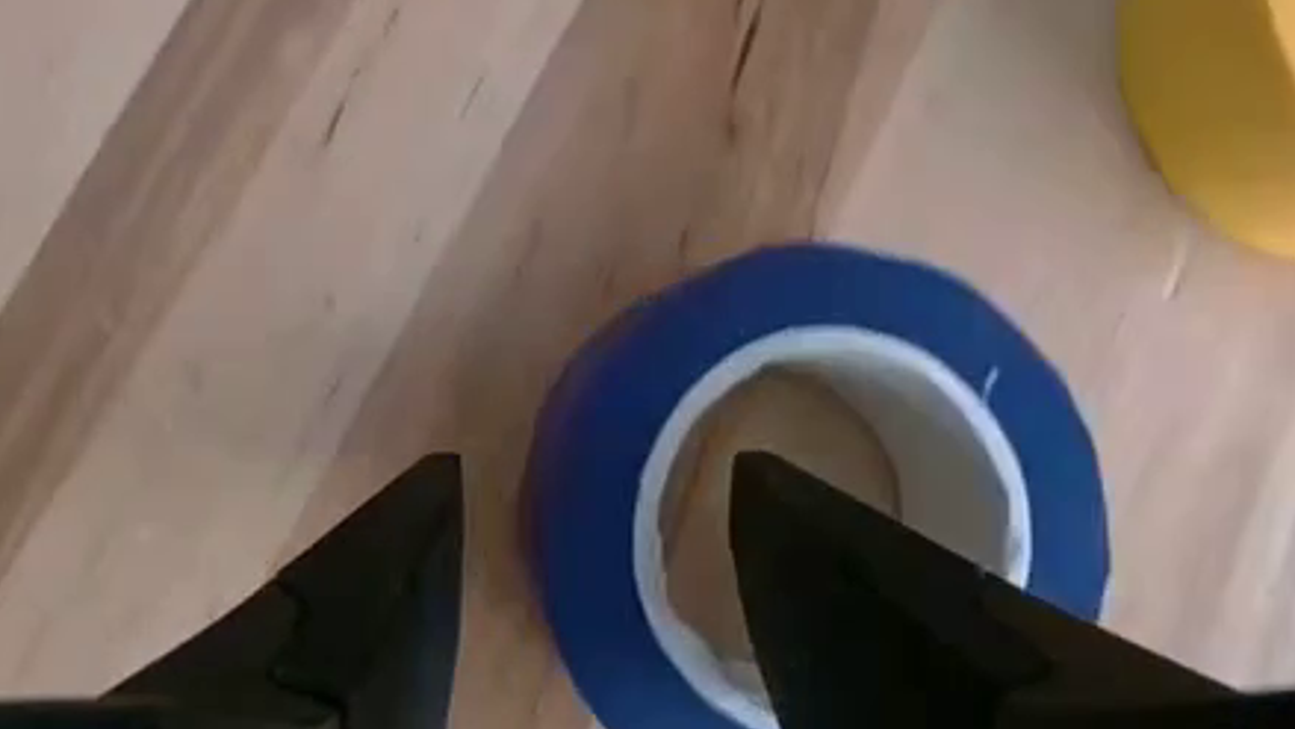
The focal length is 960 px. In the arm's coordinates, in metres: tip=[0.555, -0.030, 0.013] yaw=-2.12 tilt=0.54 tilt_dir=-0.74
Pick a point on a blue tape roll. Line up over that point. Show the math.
Blue tape roll: pixel (786, 290)
Going straight down, the gripper lands at: (604, 490)
Gap right in the picture ≈ 0.016 m
Gap up in the picture ≈ 0.020 m
Picture right, in the arm's axes = (cos(yaw), sin(yaw)) = (cos(-2.12), sin(-2.12)) = (-0.522, -0.853)
Picture up, in the arm's axes = (-sin(yaw), cos(yaw)) = (0.853, -0.522)
Move = gap right × picture right + gap up × picture up = 0.016 × (-0.522, -0.853) + 0.020 × (0.853, -0.522) = (0.009, -0.024) m
New position = tip + move = (0.555, -0.030) + (0.009, -0.024) = (0.564, -0.054) m
Distance to move = √(0.009² + (-0.024)²) = 0.026 m
Lined up already (within 0.02 m)? 0.026 ≥ 0.02, so no
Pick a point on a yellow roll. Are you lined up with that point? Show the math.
Yellow roll: pixel (1284, 113)
Going straight down, the gripper lands at: (604, 490)
Gap right in the picture ≈ 0.082 m
Gap up in the picture ≈ 0.044 m
Picture right, in the arm's axes = (cos(yaw), sin(yaw)) = (cos(-2.12), sin(-2.12)) = (-0.522, -0.853)
Picture up, in the arm's axes = (-sin(yaw), cos(yaw)) = (0.853, -0.522)
Move = gap right × picture right + gap up × picture up = 0.082 × (-0.522, -0.853) + 0.044 × (0.853, -0.522) = (-0.005, -0.093) m
New position = tip + move = (0.555, -0.030) + (-0.005, -0.093) = (0.550, -0.123) m
Distance to move = √((-0.005)² + (-0.093)²) = 0.093 m
Lined up (within 0.02 m)? 0.093 ≥ 0.02, so no
